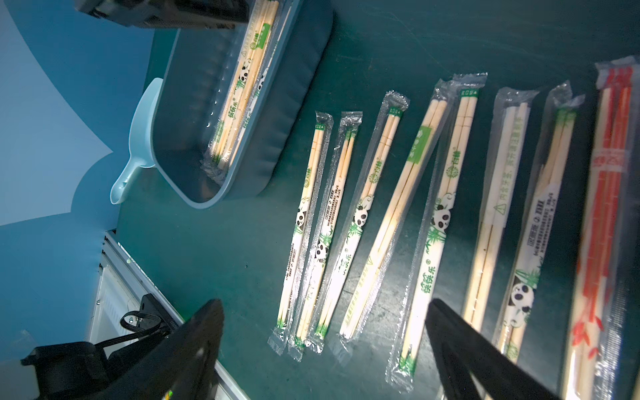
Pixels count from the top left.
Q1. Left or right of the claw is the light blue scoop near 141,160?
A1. left

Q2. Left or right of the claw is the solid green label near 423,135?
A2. right

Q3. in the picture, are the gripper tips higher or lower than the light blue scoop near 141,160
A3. lower

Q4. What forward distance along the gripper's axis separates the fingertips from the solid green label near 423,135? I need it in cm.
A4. 11.3

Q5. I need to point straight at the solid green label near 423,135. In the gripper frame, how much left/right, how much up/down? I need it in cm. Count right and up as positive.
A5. (8.0, 4.7)

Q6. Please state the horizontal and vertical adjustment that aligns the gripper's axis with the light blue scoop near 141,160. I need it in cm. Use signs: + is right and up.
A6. (-30.0, -3.5)

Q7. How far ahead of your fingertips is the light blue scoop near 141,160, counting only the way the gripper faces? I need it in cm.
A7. 29.2

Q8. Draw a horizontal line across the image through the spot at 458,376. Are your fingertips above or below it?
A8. above

